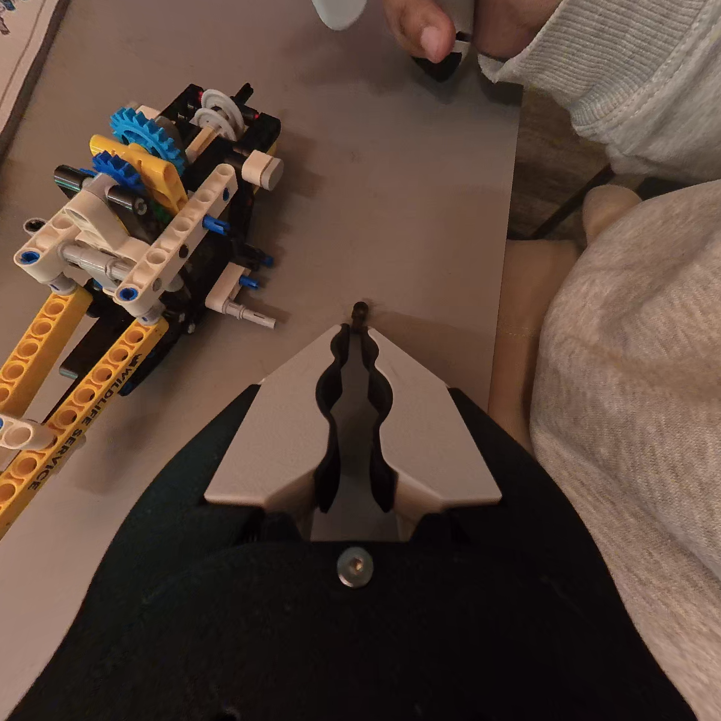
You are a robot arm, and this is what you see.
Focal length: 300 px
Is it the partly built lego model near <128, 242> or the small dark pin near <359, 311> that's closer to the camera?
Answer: The partly built lego model
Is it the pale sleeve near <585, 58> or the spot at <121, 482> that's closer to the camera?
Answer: The spot at <121, 482>
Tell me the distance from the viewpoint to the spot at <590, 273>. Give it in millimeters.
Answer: Roughly 166 millimeters
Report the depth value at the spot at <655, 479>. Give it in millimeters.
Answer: Roughly 106 millimeters
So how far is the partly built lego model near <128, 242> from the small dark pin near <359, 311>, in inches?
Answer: Roughly 3.7 inches
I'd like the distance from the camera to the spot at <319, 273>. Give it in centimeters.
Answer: Roughly 15.8 centimeters
